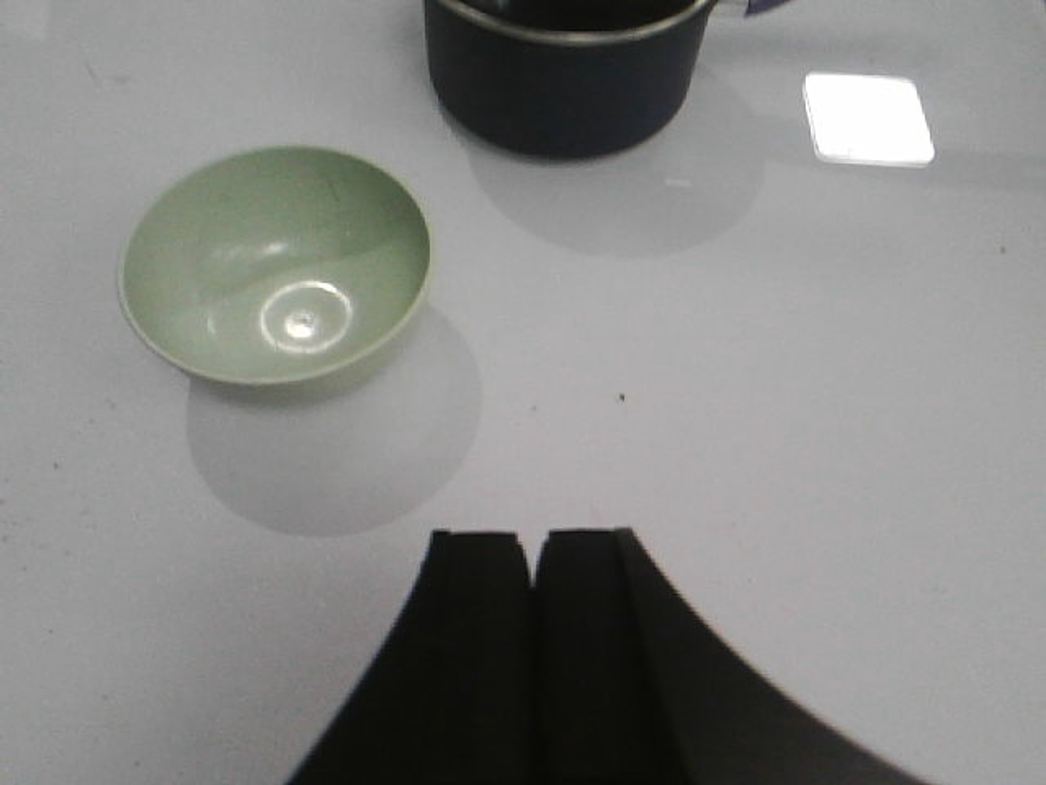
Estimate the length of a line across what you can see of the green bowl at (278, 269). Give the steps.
Actual span ≈ 13.4 cm
Opposite edges: (121, 265), (430, 265)
Apparent span = 430 − 121 = 309 px
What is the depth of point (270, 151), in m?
0.398
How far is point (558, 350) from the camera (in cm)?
40.4
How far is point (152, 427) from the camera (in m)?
0.374
